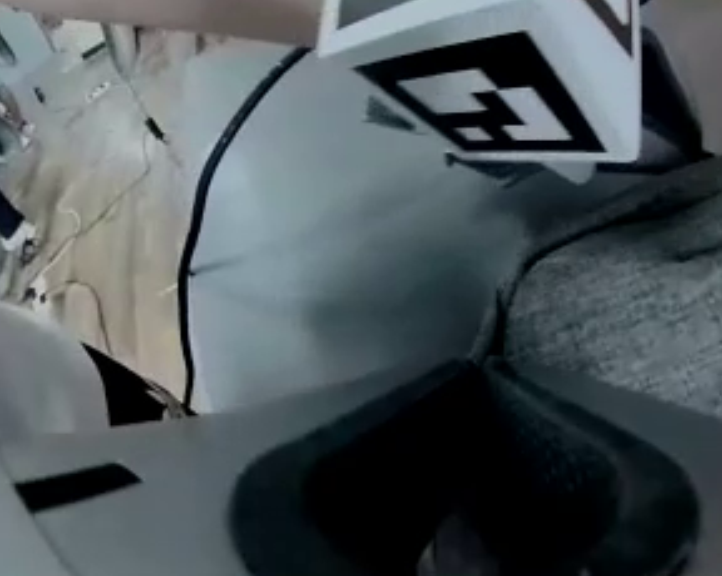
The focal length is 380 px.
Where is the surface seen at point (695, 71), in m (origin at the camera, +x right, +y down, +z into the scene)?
(0.315, -0.194, 0.227)

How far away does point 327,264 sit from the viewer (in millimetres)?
249

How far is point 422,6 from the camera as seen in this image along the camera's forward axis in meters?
0.056

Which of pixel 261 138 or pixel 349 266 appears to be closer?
pixel 349 266

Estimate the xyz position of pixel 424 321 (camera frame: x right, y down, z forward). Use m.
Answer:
(0.033, 0.019, 0.208)

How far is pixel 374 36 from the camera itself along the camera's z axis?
0.068 metres

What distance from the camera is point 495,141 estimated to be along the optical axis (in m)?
0.100

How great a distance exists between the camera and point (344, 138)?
0.310 meters

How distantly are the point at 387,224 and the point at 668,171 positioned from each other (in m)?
0.171

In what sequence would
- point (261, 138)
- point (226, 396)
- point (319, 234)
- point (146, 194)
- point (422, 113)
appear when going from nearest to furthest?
1. point (422, 113)
2. point (226, 396)
3. point (319, 234)
4. point (261, 138)
5. point (146, 194)

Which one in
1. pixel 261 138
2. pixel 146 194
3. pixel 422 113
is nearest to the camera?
pixel 422 113

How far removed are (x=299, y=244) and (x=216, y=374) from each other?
96 mm

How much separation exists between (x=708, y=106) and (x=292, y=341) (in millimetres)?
374

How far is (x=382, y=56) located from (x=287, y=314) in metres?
0.187

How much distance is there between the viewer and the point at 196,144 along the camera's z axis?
389 millimetres

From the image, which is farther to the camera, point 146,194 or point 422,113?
point 146,194

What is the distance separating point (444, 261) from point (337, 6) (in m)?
0.162

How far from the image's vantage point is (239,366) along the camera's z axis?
0.236 metres

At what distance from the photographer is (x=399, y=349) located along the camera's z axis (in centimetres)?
20.5

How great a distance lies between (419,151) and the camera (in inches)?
10.63

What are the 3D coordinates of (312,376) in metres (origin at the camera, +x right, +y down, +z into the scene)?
(-0.027, 0.048, 0.217)

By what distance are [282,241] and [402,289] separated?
3.88 inches

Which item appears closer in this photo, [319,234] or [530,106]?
[530,106]
